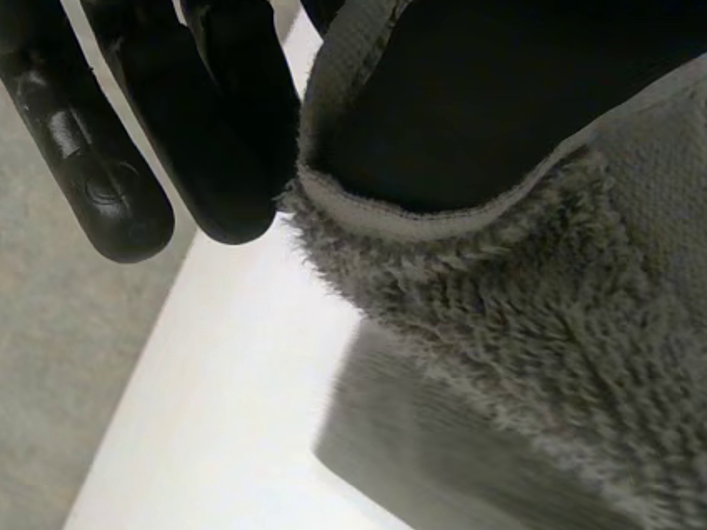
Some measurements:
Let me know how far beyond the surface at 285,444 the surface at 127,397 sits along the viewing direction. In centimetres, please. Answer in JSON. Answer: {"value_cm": 24.0}
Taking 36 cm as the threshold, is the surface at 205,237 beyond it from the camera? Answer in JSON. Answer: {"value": true}
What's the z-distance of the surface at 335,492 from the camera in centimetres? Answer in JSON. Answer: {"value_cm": 31.2}
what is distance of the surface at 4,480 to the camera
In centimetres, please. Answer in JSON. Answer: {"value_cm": 57.3}
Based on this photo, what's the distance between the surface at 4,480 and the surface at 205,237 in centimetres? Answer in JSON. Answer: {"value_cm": 28.6}
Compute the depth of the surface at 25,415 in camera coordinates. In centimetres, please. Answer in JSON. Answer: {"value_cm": 57.7}
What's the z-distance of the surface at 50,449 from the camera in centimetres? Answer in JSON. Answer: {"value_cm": 59.1}
